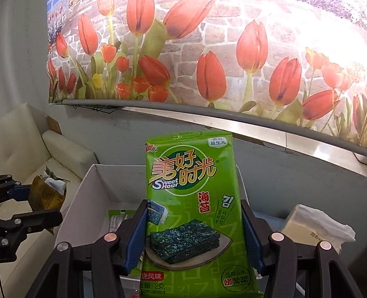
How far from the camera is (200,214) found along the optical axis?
0.337ft

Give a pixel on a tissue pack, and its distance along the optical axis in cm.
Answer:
[316,225], 18.3 cm

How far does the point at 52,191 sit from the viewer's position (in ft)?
0.417

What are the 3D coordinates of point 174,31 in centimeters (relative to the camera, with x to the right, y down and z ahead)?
(-2.1, -23.3, 28.4)

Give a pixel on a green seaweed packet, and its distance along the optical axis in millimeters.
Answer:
(193, 212), 104 millimeters

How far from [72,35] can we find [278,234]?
64.0 centimetres

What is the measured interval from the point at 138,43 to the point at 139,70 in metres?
0.067

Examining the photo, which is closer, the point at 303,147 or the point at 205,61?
the point at 205,61

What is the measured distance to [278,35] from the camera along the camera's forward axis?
0.212m

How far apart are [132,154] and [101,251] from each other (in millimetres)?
567

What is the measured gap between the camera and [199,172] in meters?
0.120

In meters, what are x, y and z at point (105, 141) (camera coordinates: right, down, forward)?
(-0.326, -0.033, 0.665)

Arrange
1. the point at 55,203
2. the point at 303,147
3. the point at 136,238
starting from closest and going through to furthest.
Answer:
the point at 136,238
the point at 55,203
the point at 303,147

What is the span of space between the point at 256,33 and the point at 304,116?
0.183 m

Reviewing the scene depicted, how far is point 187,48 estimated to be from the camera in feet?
0.977

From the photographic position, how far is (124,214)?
0.342 m

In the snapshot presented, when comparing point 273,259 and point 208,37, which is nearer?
point 273,259

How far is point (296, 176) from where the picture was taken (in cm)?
34.4

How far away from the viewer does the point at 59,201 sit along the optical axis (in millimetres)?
130
